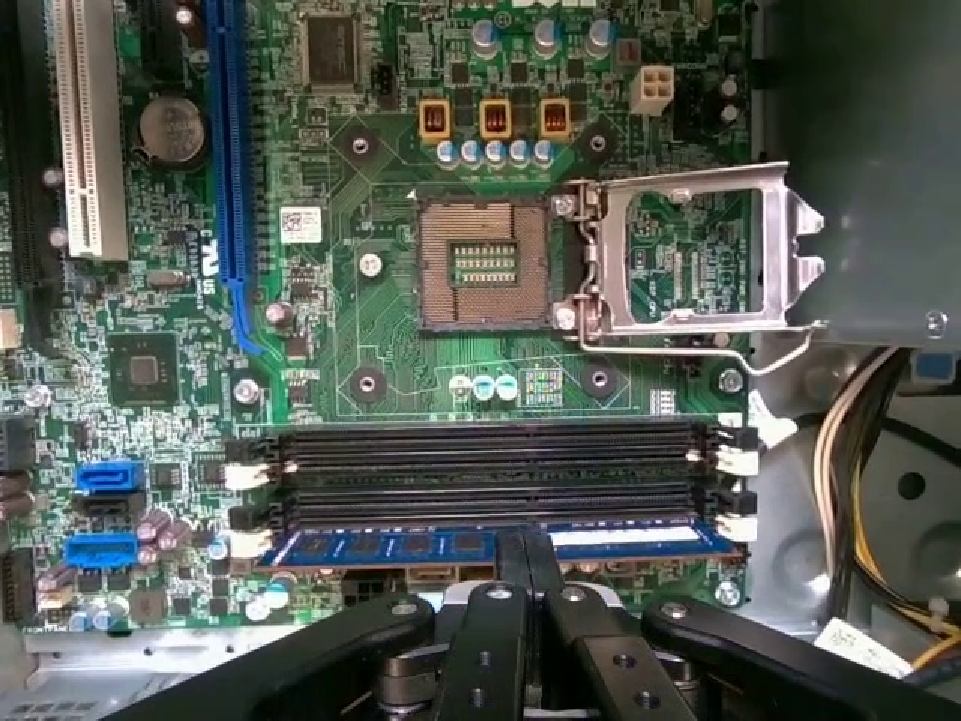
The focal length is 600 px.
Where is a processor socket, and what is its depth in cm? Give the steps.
Position in the image: (484, 266)
Endpoints: (483, 200), (483, 329)
Apparent size = 329 - 200 = 129 px
Real size ~ 4.1 cm
Depth = focal length * real size / apparent size = 600 * 4.1 / 129 = 19.1 cm
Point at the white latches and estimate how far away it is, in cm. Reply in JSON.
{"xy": [735, 526], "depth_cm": 18.0}
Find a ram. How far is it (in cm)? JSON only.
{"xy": [460, 544], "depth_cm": 18.0}
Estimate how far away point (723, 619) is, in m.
0.104
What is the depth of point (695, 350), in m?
0.178
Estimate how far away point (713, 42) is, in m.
0.186
